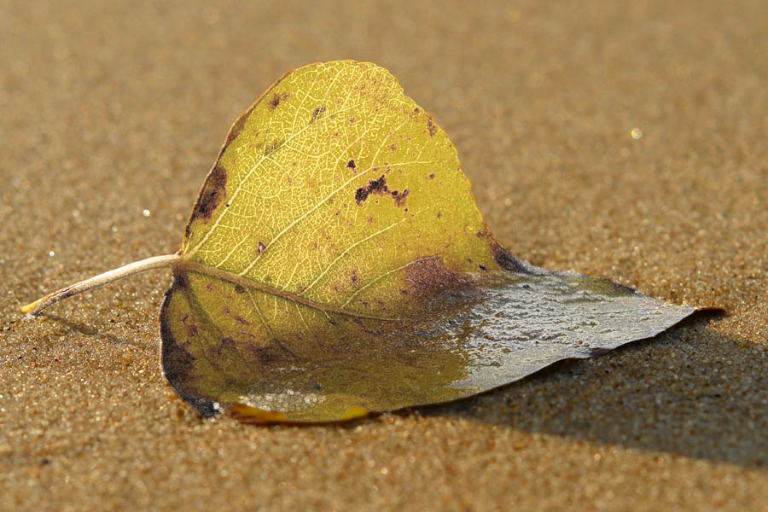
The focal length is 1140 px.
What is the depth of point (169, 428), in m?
0.130
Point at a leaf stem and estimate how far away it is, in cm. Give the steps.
Pixel: (100, 282)
Edges: (21, 311), (177, 254)
Size in the image = sqrt((177 - 21)^2 + (311 - 254)^2) = 166 px
Real size: about 2.0 cm
Distance from the camera = focal length * real size / size in the image = 1140 * 2.0 / 166 = 13.7 cm
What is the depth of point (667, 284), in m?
0.161
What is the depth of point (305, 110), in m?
0.138
